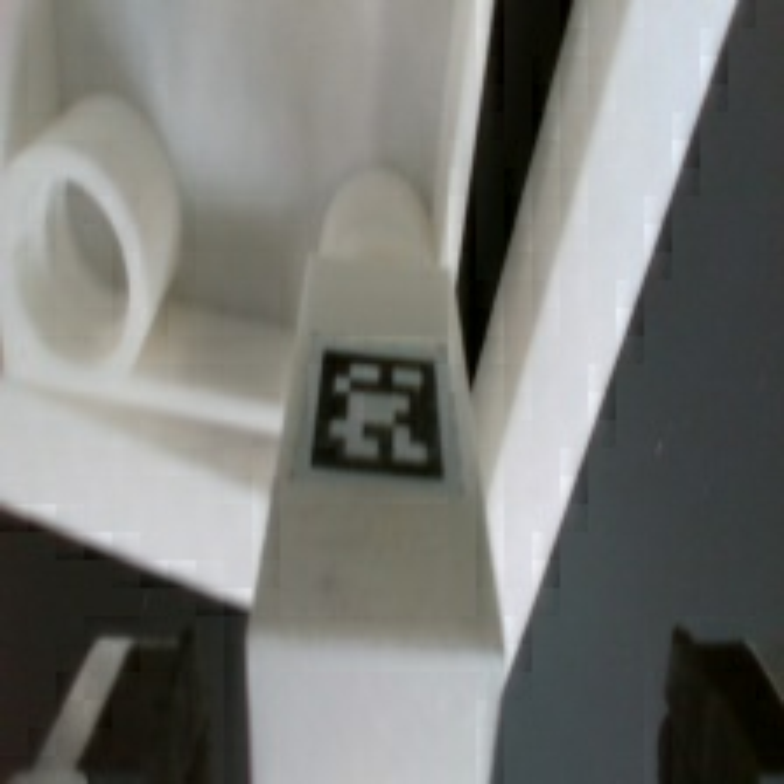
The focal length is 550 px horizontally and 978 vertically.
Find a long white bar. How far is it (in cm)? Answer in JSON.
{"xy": [631, 78], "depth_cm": 11.5}
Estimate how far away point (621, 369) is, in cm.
16.7
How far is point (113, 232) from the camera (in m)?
0.144
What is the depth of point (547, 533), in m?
0.148
